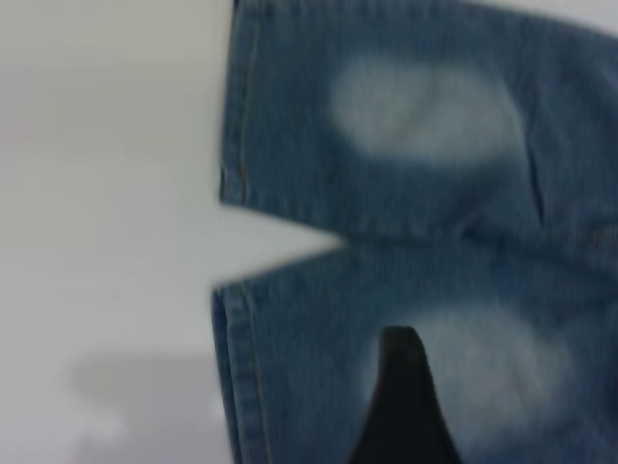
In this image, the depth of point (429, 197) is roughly 47.1 centimetres.
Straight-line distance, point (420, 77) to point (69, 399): 36.5 centimetres.
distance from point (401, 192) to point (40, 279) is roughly 26.8 centimetres
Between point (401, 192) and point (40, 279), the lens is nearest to point (40, 279).
